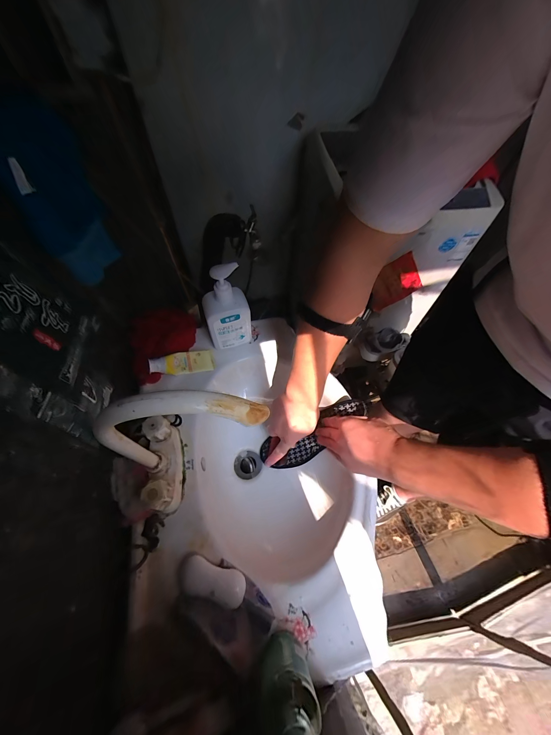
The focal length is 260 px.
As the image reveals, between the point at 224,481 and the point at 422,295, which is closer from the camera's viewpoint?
the point at 224,481

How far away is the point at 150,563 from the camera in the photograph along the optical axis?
0.359 metres

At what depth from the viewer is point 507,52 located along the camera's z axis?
0.518 feet

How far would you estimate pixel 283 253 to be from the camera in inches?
47.73

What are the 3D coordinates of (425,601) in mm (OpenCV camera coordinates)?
(531, 826, 912)

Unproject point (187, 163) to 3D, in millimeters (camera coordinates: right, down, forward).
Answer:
(-249, -575, 729)

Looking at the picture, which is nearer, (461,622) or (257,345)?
(257,345)

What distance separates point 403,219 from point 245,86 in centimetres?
75.1

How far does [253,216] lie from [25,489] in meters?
0.860

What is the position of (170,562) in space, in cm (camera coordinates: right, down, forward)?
(-14.8, 27.6, 36.5)

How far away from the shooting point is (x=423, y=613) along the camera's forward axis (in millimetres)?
877

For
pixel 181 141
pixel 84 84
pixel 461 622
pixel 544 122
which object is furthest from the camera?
pixel 461 622

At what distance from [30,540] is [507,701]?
1435mm

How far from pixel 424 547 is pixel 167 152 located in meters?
1.510

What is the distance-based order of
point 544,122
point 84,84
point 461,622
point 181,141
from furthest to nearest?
point 461,622 > point 181,141 > point 84,84 > point 544,122

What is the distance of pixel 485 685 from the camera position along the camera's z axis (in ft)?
2.731

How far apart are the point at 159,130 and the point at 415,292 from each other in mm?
877

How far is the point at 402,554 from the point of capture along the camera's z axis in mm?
946

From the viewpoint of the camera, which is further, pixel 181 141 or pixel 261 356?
pixel 181 141

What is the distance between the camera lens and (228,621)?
1.060 ft

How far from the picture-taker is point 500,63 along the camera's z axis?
0.527 feet

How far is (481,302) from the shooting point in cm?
42.3

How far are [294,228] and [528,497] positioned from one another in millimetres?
1147
